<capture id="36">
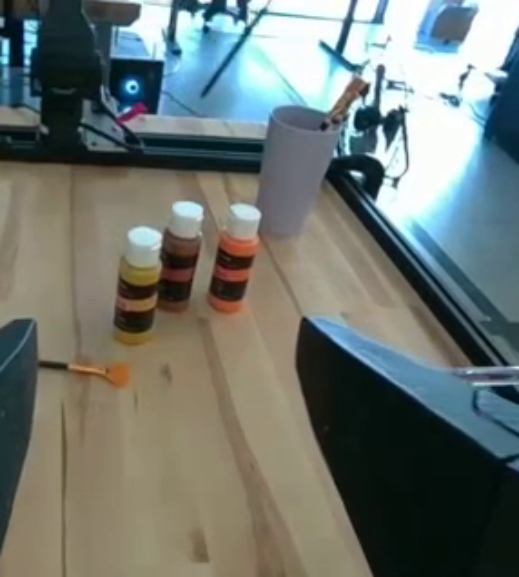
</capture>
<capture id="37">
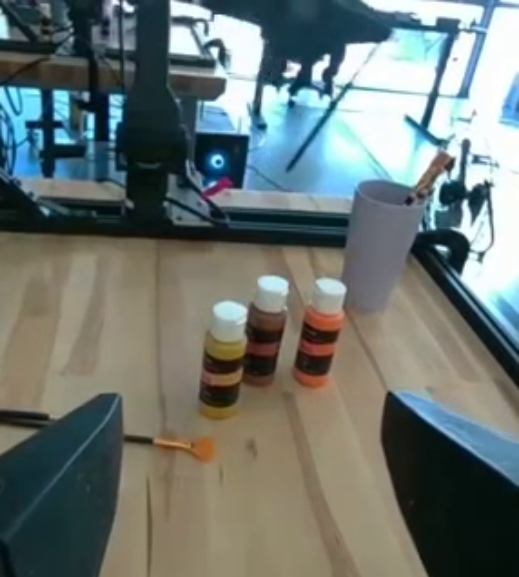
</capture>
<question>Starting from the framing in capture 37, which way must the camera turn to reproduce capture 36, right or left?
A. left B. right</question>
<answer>B</answer>
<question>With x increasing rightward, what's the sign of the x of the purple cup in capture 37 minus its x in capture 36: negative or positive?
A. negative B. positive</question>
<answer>B</answer>
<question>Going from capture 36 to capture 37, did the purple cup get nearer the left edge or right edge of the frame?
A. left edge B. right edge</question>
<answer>B</answer>
